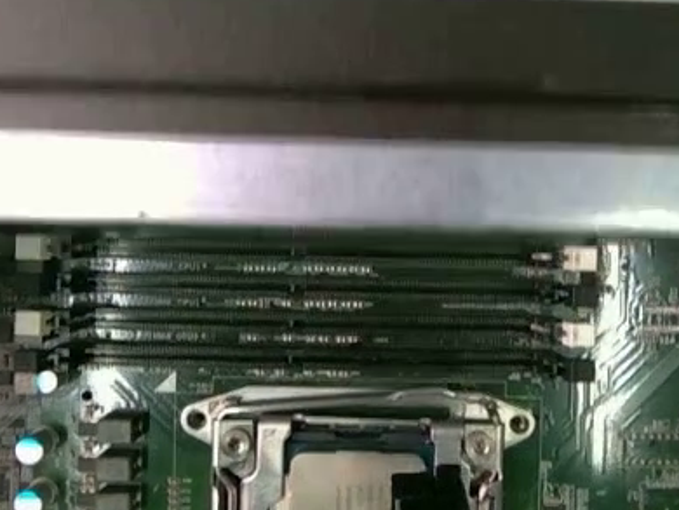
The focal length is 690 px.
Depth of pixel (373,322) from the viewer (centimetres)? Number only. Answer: 20.1
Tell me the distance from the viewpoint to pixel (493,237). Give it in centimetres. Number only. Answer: 20.0
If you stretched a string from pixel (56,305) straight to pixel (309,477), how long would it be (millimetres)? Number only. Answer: 84
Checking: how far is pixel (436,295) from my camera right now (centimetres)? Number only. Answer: 20.0
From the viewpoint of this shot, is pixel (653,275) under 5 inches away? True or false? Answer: false
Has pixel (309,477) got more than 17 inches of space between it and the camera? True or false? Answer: false
